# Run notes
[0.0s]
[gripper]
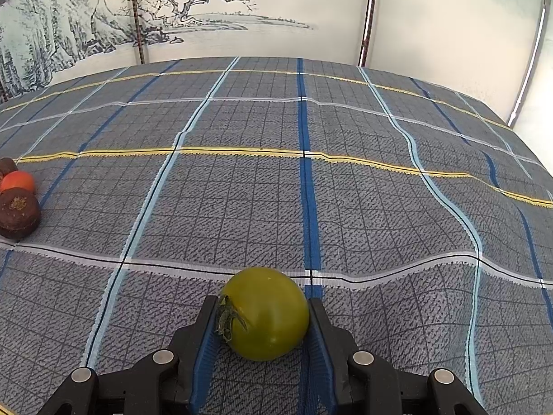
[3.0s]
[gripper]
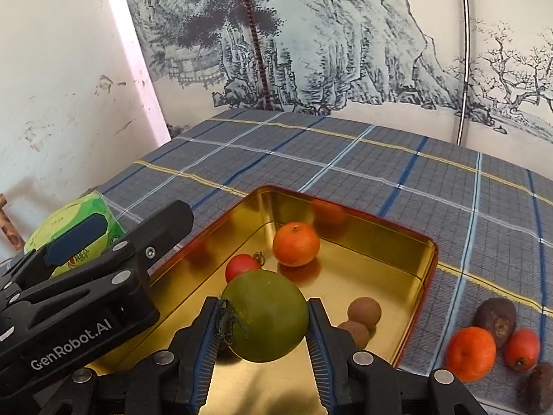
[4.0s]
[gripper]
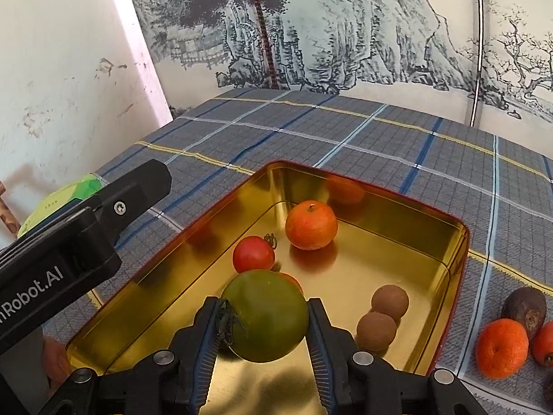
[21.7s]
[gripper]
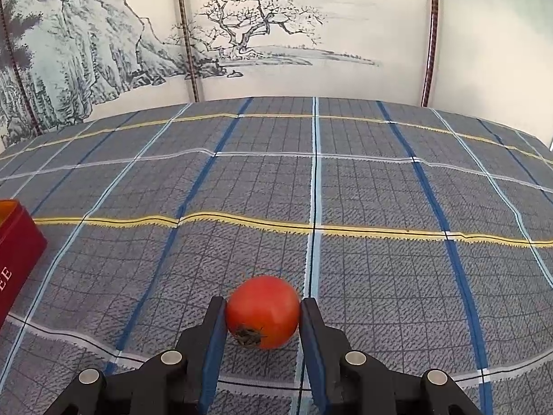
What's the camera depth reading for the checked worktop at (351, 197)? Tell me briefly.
Roughly 21.8 cm from the viewpoint.
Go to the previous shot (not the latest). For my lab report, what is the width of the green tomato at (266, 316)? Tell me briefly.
The green tomato at (266, 316): about 3.0 cm.
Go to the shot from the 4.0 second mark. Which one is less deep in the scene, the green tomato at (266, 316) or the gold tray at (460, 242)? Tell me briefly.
The green tomato sits closer.
